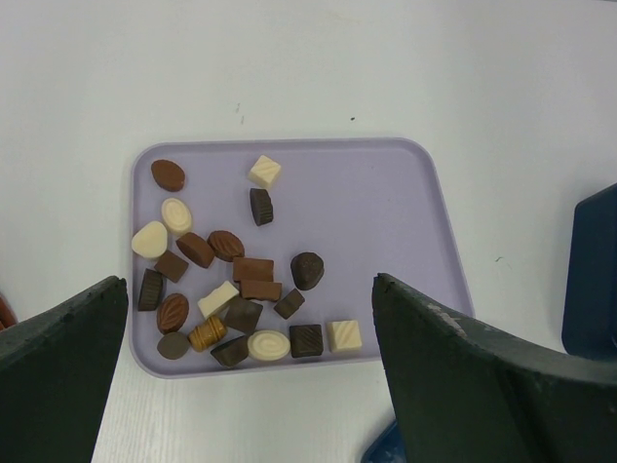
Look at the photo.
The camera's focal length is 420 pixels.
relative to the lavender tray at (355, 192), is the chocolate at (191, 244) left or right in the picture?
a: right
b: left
b
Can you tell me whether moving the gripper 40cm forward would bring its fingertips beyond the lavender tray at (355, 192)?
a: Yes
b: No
a
